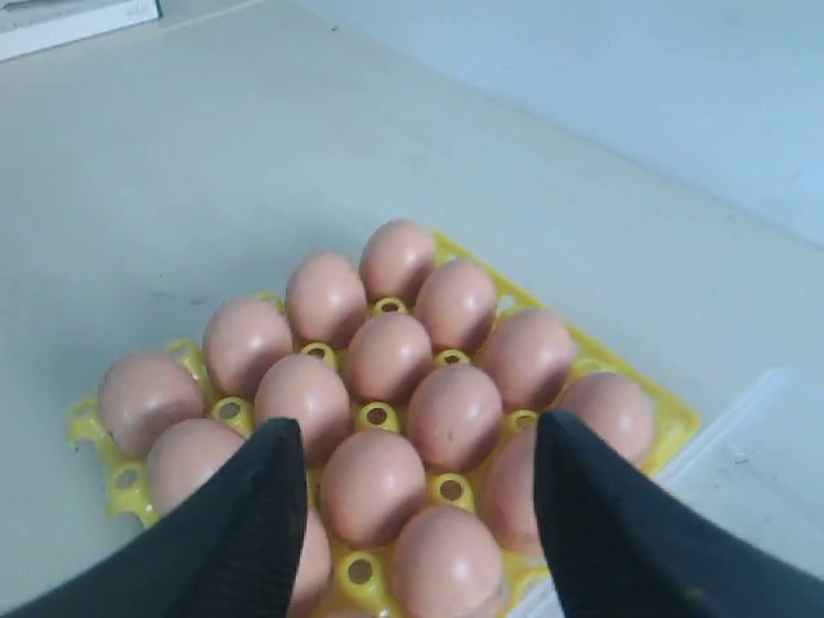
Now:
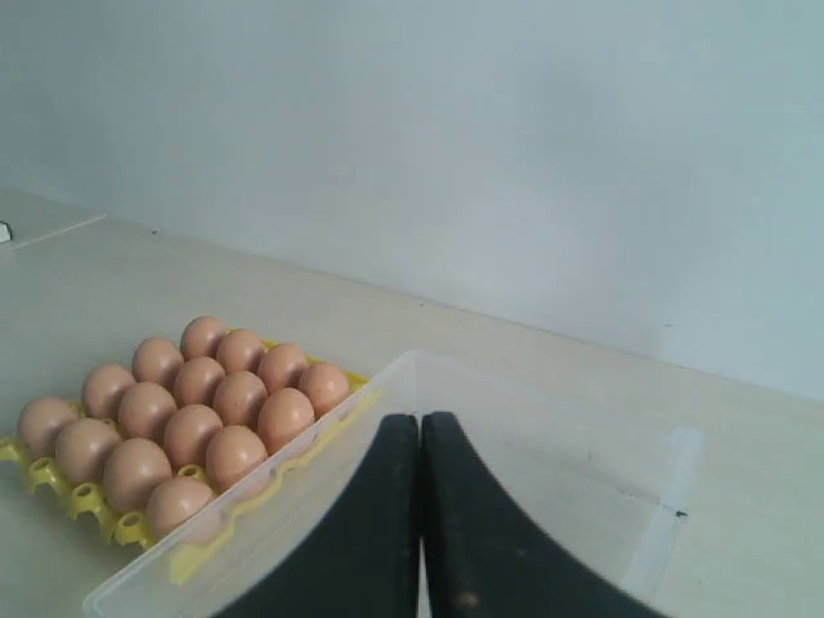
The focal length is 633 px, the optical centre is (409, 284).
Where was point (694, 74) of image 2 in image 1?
out of view
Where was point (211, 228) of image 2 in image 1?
[409, 40]
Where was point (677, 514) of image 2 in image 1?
out of view
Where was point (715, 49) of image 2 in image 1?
out of view
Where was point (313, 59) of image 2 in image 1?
out of view
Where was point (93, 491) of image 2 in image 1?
hidden
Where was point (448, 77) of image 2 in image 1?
out of view
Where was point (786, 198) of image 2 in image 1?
out of view
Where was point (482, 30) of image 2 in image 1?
out of view
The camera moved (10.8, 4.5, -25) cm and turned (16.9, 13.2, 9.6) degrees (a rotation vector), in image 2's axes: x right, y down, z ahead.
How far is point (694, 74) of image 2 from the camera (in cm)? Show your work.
In image 1: out of view, so can't triangulate
Depth ≈ 52.8 cm
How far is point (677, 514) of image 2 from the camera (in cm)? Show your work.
In image 1: out of view, so can't triangulate
Depth ≈ 47.6 cm
